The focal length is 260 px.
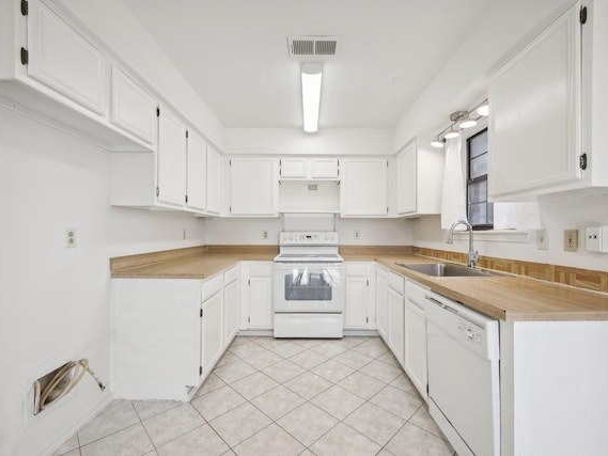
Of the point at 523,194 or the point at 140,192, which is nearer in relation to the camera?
the point at 523,194

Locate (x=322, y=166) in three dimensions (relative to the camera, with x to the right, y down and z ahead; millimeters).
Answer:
(234, -777, 3205)

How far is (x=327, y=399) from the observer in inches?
71.1

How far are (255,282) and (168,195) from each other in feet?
4.47

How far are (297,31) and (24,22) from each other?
129cm

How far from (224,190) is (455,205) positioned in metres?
2.52

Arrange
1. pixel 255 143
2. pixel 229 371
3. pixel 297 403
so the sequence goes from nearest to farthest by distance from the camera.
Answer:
pixel 297 403
pixel 229 371
pixel 255 143

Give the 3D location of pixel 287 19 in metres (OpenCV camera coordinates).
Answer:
(-0.09, -1.26, 1.56)

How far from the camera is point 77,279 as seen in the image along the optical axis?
159cm

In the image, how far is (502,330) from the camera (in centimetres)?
99

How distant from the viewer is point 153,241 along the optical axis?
2337 millimetres

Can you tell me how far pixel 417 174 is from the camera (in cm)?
249

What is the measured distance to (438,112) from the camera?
79.2 inches

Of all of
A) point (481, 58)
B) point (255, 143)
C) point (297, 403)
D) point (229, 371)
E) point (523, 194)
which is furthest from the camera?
point (255, 143)

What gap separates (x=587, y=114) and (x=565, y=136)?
9 cm

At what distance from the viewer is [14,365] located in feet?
4.18

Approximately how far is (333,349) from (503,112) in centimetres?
233

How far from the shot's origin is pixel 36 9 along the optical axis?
3.47ft

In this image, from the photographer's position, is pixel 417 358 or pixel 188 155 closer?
pixel 417 358

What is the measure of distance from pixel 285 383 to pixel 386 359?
967 mm

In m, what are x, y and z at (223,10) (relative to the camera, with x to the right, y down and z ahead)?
(-0.46, -1.27, 1.50)

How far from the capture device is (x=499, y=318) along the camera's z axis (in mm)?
975
